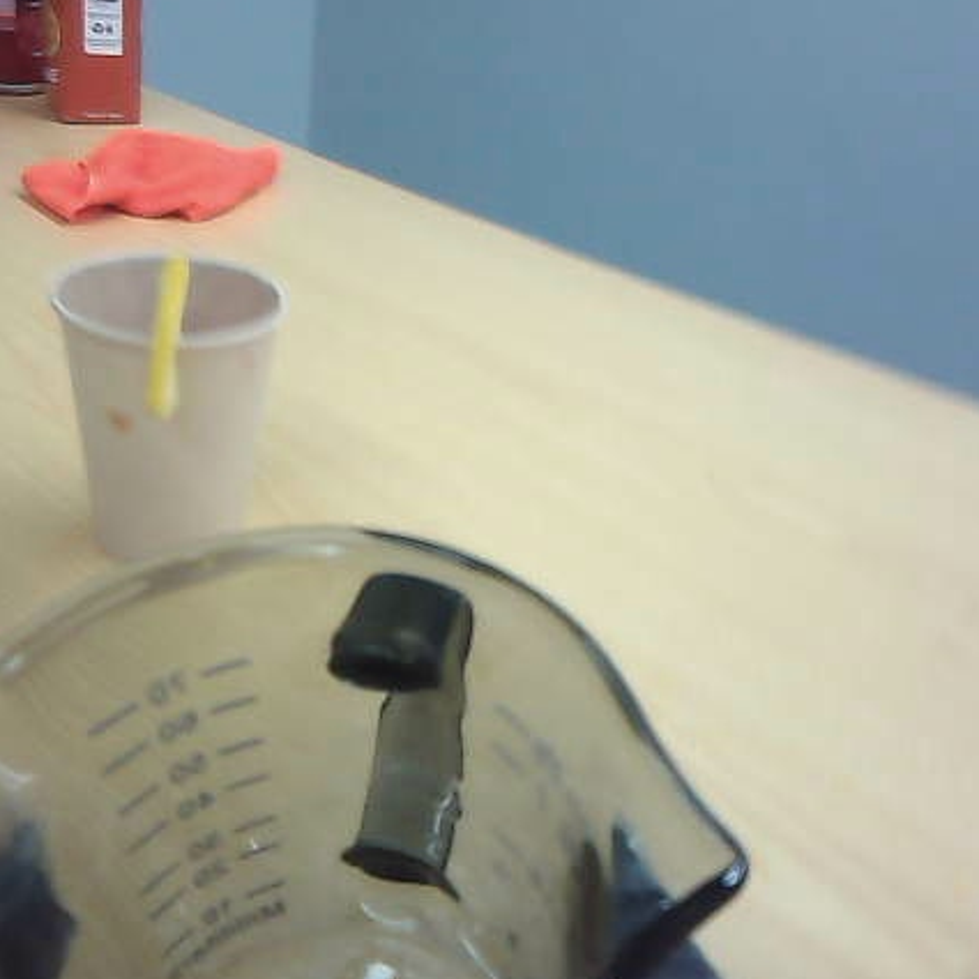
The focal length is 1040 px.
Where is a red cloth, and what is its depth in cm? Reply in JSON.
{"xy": [141, 171], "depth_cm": 70.7}
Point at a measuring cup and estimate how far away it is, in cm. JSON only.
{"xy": [286, 851], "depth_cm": 10.5}
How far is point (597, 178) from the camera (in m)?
1.90
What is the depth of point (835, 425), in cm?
52.3
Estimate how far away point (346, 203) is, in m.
0.76
